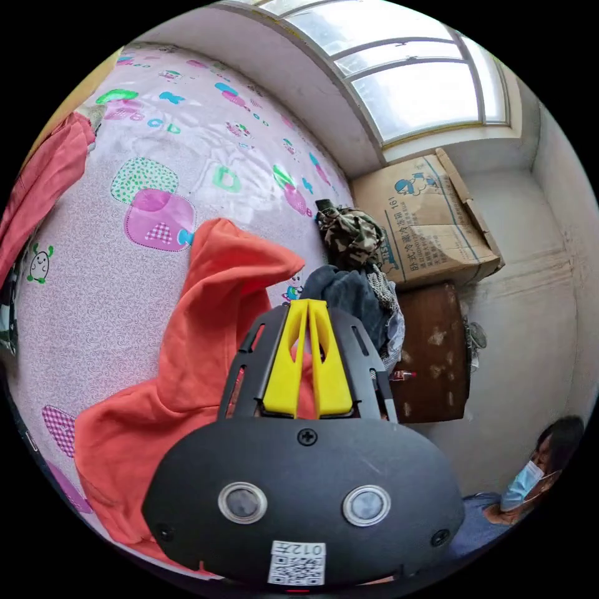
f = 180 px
**Is the spot at pixel (x=143, y=307) set back farther from the camera than the spot at pixel (x=430, y=215)? (yes/no)**
No.

**For this image, determine the depth of the spot at pixel (x=424, y=262). Reply in plain English.**
In this image, the depth of the spot at pixel (x=424, y=262) is roughly 1.053 m.

**Find the distance between the spot at pixel (x=224, y=171) and the camera. Reply in plain English.**
The camera sees the spot at pixel (x=224, y=171) at a depth of 0.379 m.

**Does the camera see the spot at pixel (x=365, y=272) from a shorter distance than the spot at pixel (x=173, y=208)? (yes/no)**
No.

**Where along the depth axis is the spot at pixel (x=196, y=418), counting from the camera? Reply in plain English.**
The range from the camera to the spot at pixel (x=196, y=418) is 0.228 m.

